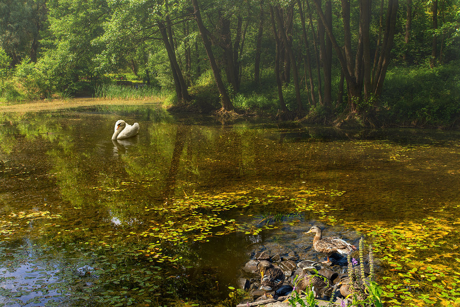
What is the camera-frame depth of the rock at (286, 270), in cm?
423.8
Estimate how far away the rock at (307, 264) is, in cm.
427.3
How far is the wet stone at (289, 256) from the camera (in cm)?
450.0
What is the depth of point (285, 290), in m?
3.761
